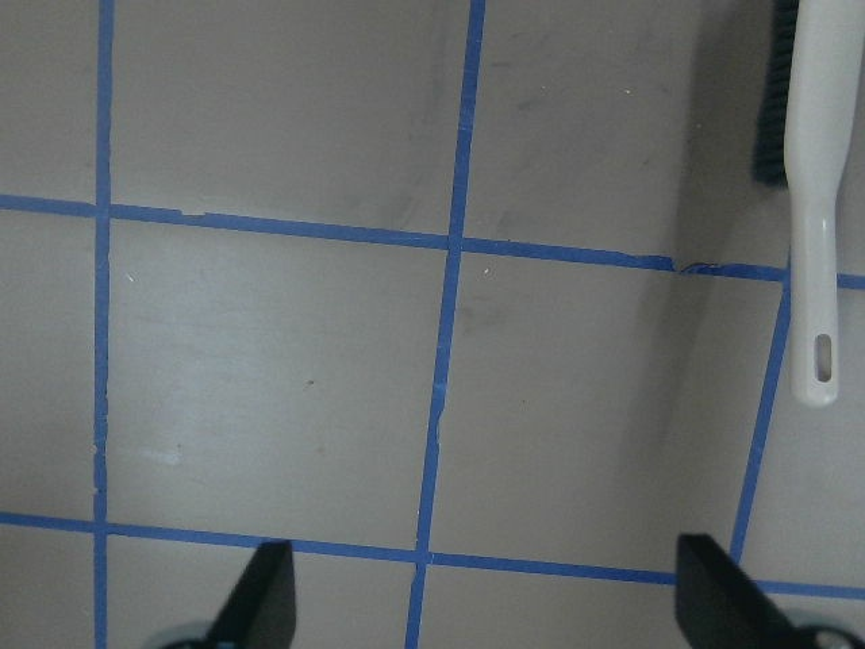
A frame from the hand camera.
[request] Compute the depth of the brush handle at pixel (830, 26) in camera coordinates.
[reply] 35.5 cm
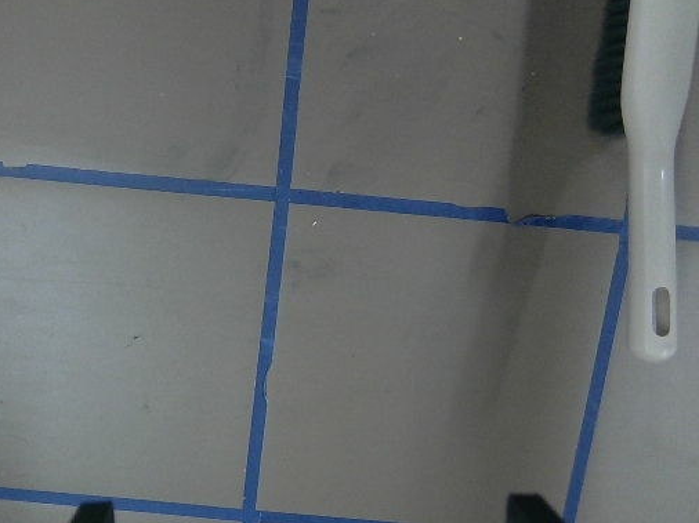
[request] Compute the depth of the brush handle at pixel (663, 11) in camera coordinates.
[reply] 35.7 cm
